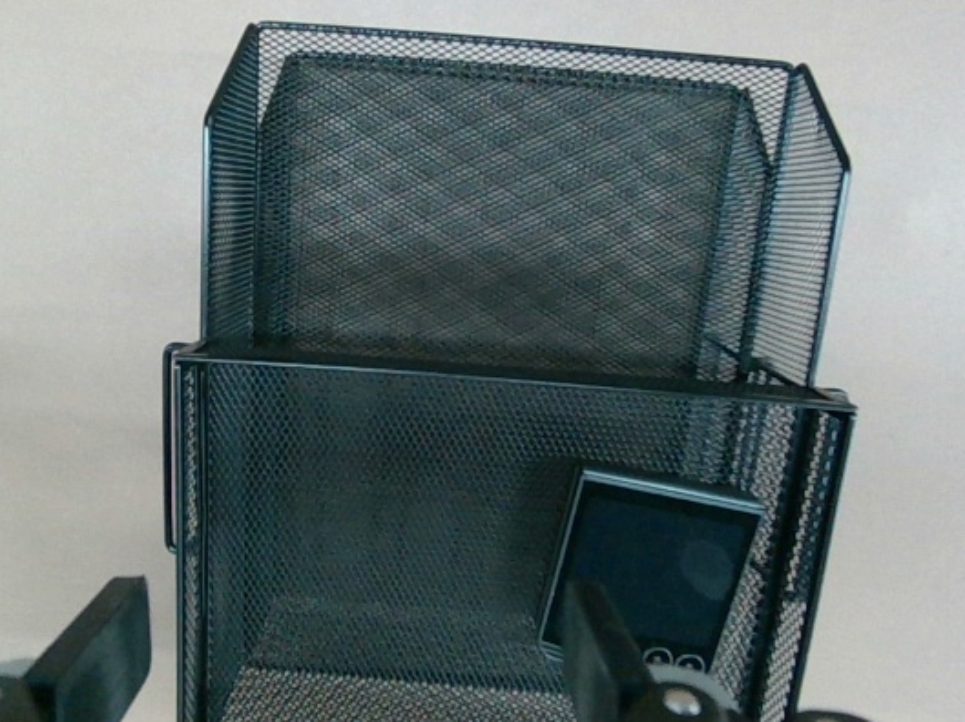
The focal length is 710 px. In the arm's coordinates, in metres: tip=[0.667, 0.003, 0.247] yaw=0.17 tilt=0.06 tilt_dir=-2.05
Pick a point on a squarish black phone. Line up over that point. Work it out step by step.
Squarish black phone: at (657, 571)
Going straight down, the gripper lands at: (401, 373)
Offset right in the picture ≈ 0.105 m
Offset up in the picture ≈ -0.050 m
Picture right, in the arm's axes = (cos(yaw), sin(yaw)) = (cos(0.17), sin(0.17)) = (0.986, 0.169)
Picture up, in the arm's axes = (-sin(yaw), cos(yaw)) = (-0.169, 0.986)
Move = offset right × picture right + offset up × picture up = 0.105 × (0.986, 0.169) + (-0.050) × (-0.169, 0.986) = (0.112, -0.032) m
Goal = tip + move = (0.667, 0.003) + (0.112, -0.032) = (0.779, -0.029) m
Distance to move = √(0.112² + (-0.032)²) = 0.116 m
Already lined up (within 0.02 m)? 0.116 ≥ 0.02, so no
